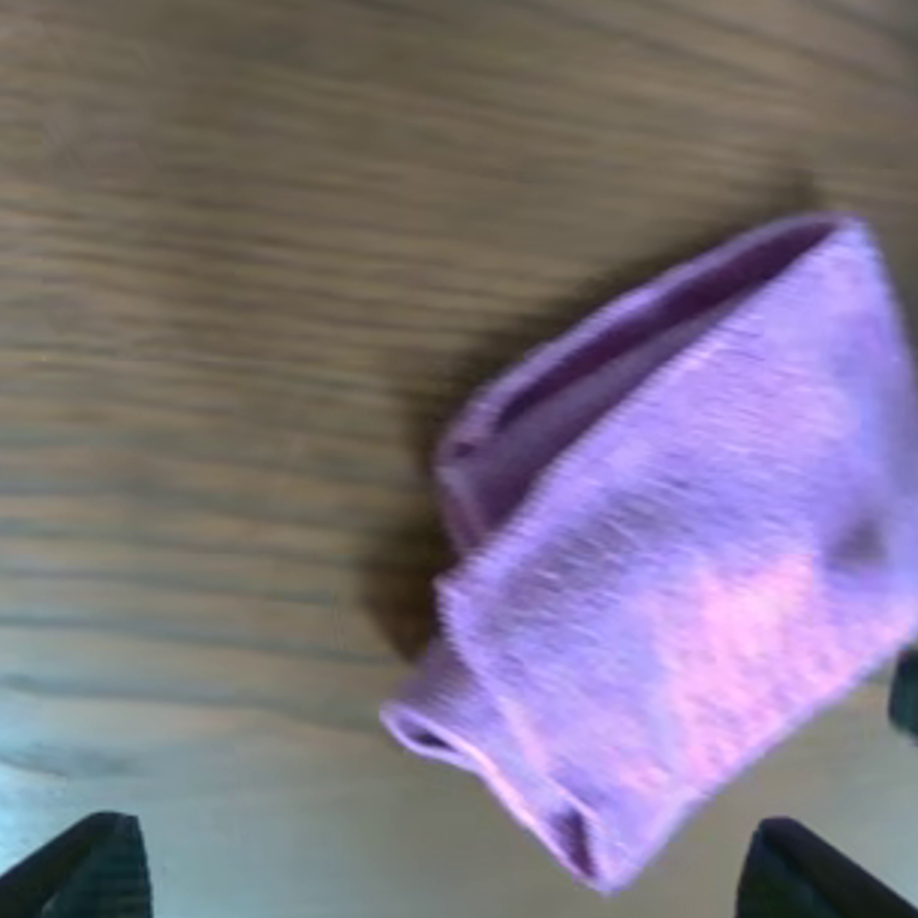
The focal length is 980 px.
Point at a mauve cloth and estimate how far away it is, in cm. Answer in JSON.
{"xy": [699, 516], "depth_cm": 24.2}
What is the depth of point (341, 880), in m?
0.265
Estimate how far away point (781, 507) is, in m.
0.251
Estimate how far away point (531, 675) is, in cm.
22.8
